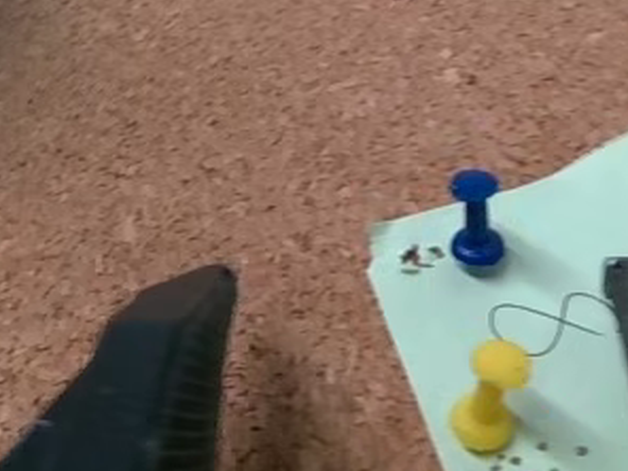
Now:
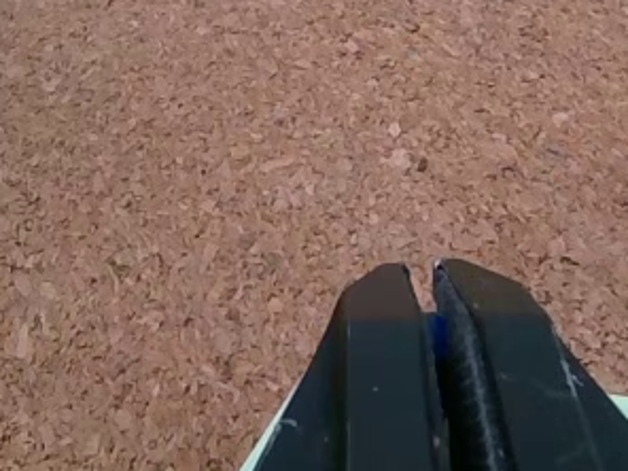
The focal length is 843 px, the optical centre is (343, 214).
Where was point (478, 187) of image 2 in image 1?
[521, 95]
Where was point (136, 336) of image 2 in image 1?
[226, 221]
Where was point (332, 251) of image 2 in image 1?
[393, 149]
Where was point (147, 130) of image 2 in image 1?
[226, 65]
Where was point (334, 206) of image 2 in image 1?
[394, 115]
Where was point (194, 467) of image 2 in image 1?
[280, 316]
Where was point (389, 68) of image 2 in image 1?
[439, 6]
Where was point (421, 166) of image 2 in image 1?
[470, 81]
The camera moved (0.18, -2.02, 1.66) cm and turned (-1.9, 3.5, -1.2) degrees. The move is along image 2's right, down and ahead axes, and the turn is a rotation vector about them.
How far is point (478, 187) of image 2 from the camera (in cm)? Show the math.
In image 1: (521, 95)
Lens distortion: small
With the camera's turn undone = (521, 95) rotated by (1.9, -3.5, 1.2) degrees = (471, 71)
Disparity in y = 71 - 187 = -116 px
Pixels from centre = 71 - 214 = -143 px
Depth = (focal length × move down - pixels from centre × move ahead) / disparity = (843 × (-2.02) - (-143) × 1.66) / (-116) = (-1702.86 - (-237.38)) / (-116) = -1465.48 / (-116) = 12.6 cm
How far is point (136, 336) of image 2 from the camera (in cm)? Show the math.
In image 1: (226, 221)
Lens distortion: small
With the camera's turn undone = (226, 221) rotated by (1.9, -3.5, 1.2) degrees = (173, 190)
Disparity in y = 190 - 336 = -146 px
Pixels from centre = 190 - 214 = -24 px
Depth = (focal length × move down - pixels from centre × move ahead) / disparity = (843 × (-2.02) - (-24) × 1.66) / (-146) = (-1702.86 - (-39.84)) / (-146) = -1663.02 / (-146) = 11.4 cm
